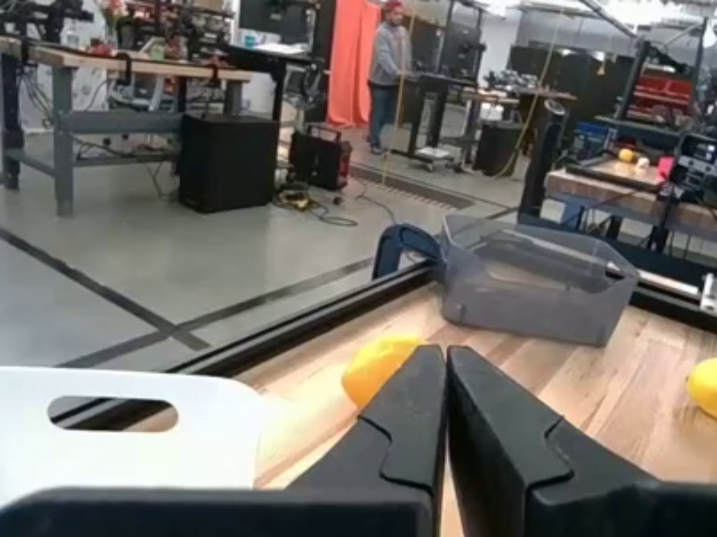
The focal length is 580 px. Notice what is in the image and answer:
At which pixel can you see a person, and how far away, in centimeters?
(392,48), 509.1 centimeters

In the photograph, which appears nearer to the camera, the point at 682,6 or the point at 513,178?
the point at 682,6

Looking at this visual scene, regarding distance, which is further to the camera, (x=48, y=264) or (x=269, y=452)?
(x=48, y=264)

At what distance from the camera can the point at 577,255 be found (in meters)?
0.676

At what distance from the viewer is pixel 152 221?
3.466 metres

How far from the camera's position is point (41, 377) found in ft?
0.888

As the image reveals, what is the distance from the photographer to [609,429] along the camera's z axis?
17.23 inches

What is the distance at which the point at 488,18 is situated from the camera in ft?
17.776

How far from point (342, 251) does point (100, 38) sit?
201.6cm

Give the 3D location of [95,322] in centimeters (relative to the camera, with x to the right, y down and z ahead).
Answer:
(-98.9, 20.6, 224.0)

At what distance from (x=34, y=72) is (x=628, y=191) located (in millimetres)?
3469

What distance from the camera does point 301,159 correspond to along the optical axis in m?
4.552

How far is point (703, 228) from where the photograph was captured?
151.6 cm

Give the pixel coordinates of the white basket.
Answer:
[36, 431]

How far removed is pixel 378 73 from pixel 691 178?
4.932 metres

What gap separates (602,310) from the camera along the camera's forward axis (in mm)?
566

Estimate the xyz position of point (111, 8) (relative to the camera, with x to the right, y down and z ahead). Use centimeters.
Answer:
(-154.9, -164.1, 373.9)

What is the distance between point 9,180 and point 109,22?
114.4 centimetres

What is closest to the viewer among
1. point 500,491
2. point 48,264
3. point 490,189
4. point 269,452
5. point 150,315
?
point 500,491
